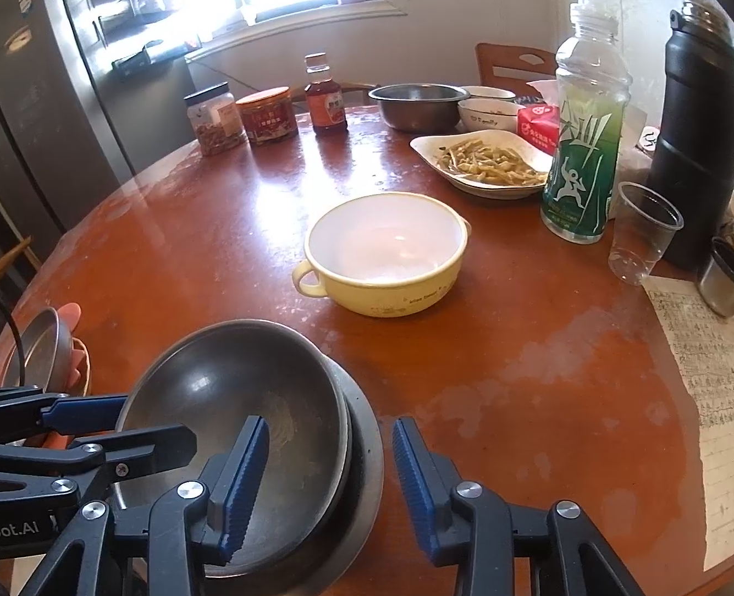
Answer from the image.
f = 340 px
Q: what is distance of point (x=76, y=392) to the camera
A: 178 mm
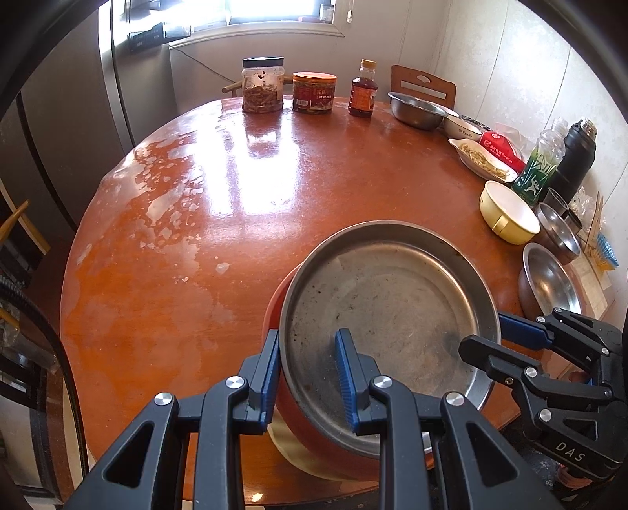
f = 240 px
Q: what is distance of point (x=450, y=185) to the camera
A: 339 mm
